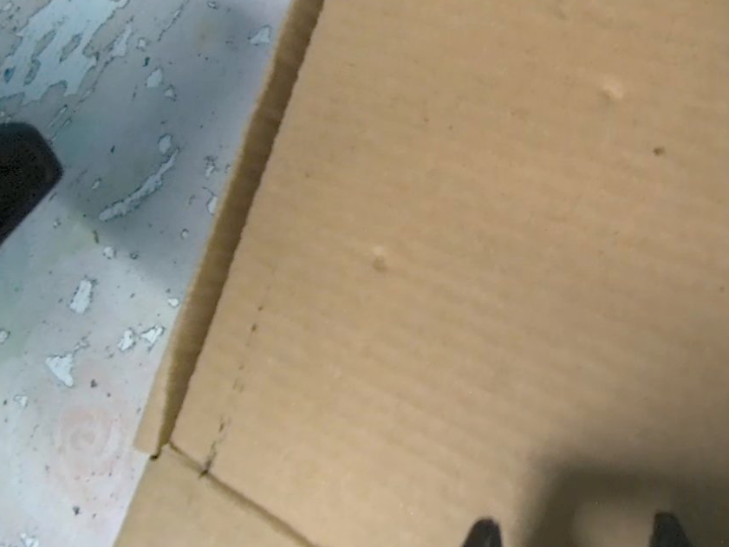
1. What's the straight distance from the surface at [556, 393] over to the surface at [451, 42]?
69 mm
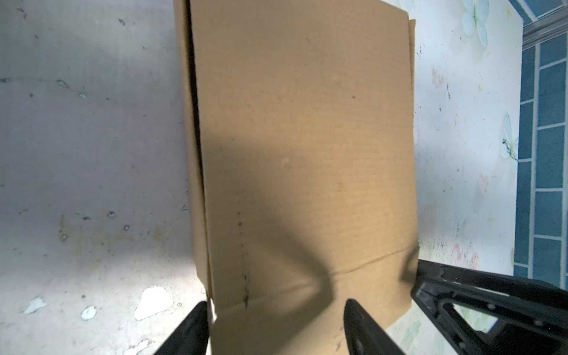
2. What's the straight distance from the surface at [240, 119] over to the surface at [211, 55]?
24 mm
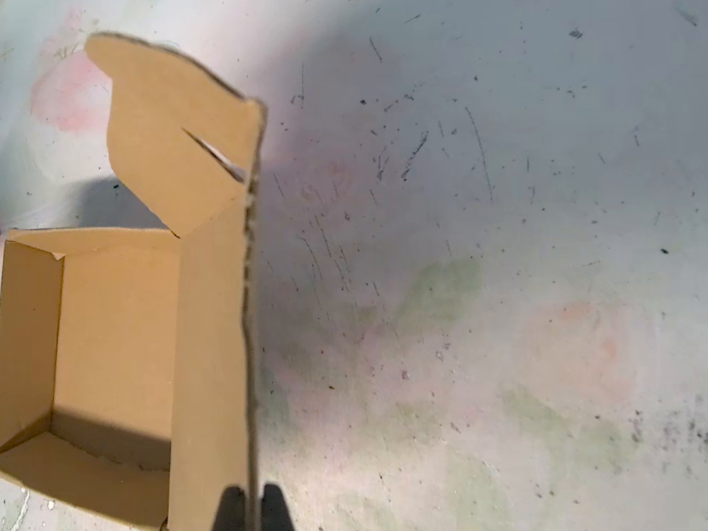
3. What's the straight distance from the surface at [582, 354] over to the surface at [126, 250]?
276 mm
